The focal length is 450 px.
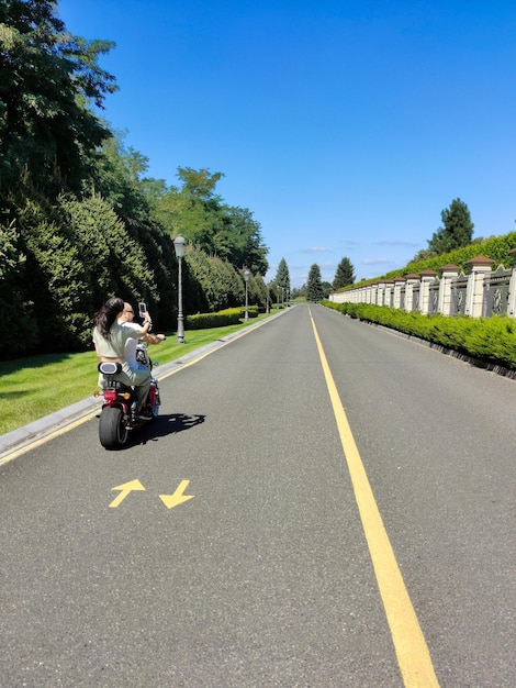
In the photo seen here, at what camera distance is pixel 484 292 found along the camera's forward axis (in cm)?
1877

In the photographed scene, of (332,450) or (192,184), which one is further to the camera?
(192,184)

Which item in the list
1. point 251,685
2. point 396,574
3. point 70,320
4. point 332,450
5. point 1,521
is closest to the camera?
point 251,685

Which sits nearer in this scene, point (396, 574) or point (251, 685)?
point (251, 685)

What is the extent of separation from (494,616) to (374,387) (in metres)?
7.05

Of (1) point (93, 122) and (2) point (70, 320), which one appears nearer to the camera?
(2) point (70, 320)

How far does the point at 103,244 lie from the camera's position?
16422mm

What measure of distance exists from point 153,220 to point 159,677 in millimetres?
47789

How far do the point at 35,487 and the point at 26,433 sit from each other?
1.85 meters

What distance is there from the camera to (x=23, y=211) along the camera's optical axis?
13.5 meters

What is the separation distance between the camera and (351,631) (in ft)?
7.74

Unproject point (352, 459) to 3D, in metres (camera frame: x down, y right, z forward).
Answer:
(1.28, 1.05, 4.96)

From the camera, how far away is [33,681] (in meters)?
2.05

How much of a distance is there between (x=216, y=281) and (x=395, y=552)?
39.5m

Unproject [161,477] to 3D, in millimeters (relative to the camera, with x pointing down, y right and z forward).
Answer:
(1336, -962, 4504)

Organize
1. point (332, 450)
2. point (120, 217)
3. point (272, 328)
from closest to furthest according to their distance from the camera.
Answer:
1. point (332, 450)
2. point (120, 217)
3. point (272, 328)

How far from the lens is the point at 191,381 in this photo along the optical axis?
10.1 m

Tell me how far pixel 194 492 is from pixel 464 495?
2451mm

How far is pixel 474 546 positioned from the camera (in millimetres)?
3199

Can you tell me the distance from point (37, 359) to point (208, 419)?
324 inches

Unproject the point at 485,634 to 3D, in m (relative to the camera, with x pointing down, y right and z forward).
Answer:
(1.50, 1.18, 2.33)

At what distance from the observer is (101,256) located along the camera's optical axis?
53.7 feet

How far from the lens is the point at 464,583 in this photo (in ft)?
9.12
